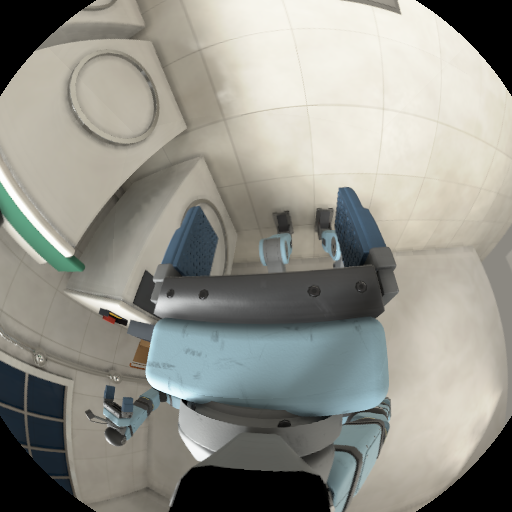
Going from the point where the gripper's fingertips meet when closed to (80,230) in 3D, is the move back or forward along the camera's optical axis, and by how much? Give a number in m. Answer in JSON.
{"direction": "forward", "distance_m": 0.174}

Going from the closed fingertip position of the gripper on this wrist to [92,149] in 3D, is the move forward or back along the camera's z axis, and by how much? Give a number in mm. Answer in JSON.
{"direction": "forward", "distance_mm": 169}

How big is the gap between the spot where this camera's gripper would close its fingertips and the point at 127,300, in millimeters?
516

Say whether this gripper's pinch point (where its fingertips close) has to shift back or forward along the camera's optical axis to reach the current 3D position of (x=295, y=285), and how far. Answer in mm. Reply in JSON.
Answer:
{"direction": "back", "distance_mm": 63}

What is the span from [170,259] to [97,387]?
4.935 feet

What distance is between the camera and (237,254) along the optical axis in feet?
5.576

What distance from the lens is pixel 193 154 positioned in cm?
91.3

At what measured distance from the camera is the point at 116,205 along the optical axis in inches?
34.73

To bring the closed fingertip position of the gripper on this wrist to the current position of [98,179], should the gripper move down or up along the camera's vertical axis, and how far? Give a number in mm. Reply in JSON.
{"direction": "up", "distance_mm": 184}

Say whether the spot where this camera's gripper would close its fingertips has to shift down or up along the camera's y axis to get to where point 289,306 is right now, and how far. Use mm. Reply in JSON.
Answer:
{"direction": "down", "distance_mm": 47}

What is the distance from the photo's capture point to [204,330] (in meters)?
0.061

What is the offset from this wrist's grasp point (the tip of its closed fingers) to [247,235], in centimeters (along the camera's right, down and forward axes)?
(-7.9, -13.7, 134.4)

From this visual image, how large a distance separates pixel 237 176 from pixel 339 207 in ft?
3.431

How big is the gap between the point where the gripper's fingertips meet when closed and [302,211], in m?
1.165

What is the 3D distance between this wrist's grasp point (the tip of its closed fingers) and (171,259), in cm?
7.4

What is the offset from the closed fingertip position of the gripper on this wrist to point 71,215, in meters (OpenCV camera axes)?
(-0.460, -0.069, 0.143)

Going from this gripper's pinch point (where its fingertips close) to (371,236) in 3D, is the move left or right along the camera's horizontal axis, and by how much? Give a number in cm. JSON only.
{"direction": "right", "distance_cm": 4.5}

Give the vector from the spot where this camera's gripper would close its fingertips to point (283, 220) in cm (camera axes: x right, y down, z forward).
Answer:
(18.3, -22.0, 112.6)

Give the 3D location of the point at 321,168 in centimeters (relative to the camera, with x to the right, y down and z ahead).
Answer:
(38.1, -50.9, 92.8)

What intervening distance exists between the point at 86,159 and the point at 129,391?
1607 millimetres
